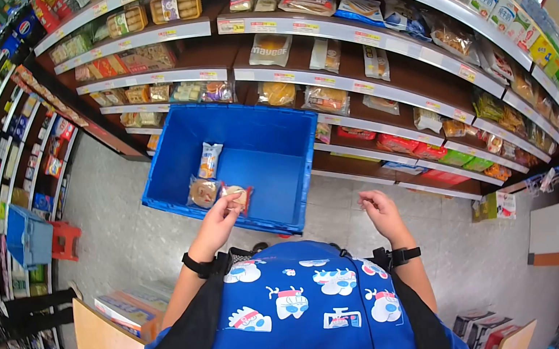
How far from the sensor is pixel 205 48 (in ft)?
2.247

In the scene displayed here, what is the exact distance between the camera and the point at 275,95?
31.98 inches

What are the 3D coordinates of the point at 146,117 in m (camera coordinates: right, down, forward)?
(-0.749, -0.332, 1.076)

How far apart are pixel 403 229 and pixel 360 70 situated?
47.0cm

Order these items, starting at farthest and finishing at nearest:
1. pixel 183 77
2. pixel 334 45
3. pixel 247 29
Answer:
pixel 183 77, pixel 334 45, pixel 247 29

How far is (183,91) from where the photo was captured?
2.743 feet

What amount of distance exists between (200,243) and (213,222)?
5.1 cm

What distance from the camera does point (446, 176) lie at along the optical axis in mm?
1192

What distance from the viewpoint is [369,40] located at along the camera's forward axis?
44.5 centimetres

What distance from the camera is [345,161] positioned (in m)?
1.367

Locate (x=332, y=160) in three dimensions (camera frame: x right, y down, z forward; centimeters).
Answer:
(32.9, -9.2, 136.5)

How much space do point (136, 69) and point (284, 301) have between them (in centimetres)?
87.0

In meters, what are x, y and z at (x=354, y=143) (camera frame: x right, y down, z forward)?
(0.380, -0.159, 1.075)

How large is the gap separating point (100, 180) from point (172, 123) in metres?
1.367

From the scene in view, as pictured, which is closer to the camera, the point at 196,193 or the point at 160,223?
the point at 196,193

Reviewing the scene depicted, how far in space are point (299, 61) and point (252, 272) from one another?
0.597 m

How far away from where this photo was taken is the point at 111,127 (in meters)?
1.093

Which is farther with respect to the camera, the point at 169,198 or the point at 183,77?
the point at 169,198

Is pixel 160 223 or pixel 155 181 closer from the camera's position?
pixel 155 181

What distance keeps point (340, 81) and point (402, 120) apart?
37.0 cm

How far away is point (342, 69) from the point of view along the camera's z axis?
0.599 metres

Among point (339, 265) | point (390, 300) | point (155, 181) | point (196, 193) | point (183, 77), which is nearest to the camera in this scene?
point (390, 300)

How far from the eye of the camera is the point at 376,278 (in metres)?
0.269
